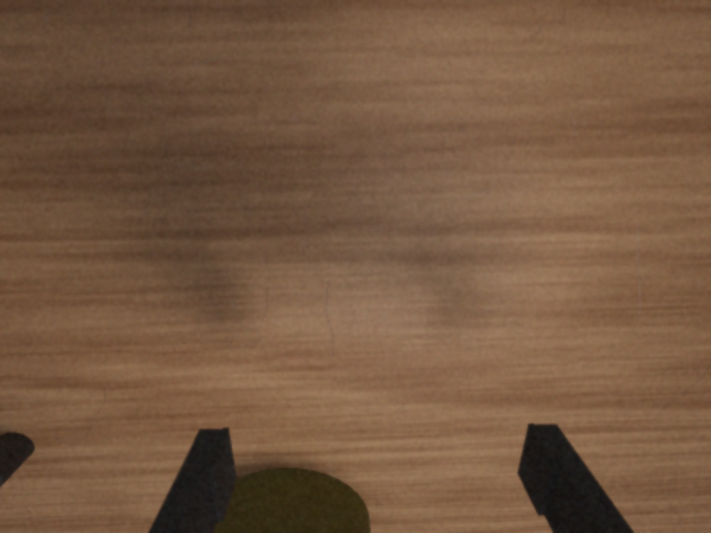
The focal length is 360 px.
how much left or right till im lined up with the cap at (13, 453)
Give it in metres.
0.186 left
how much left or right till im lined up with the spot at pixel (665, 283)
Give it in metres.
0.144 right
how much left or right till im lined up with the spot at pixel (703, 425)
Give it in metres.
0.197 right
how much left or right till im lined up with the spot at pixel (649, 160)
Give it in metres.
0.117 right
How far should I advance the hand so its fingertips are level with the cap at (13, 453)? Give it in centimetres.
5.3
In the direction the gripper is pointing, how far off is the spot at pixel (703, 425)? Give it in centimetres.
6.7
